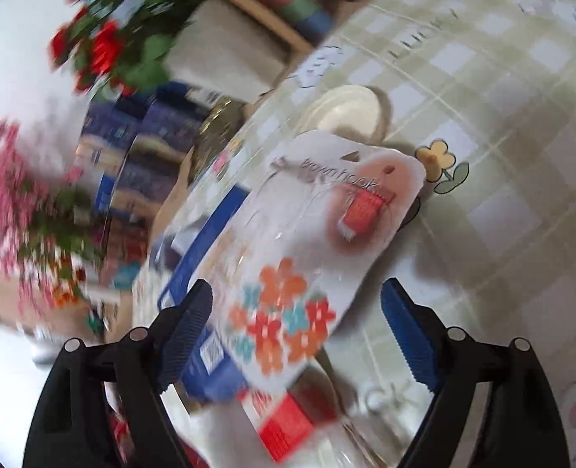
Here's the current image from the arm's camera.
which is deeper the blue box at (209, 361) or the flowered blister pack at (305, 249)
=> blue box
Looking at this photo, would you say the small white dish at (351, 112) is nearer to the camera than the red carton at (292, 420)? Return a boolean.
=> false
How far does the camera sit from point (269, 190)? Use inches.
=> 7.1
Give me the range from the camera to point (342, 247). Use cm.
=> 13.4
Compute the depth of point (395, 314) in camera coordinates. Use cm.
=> 9.8
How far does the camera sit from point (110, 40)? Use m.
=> 0.184
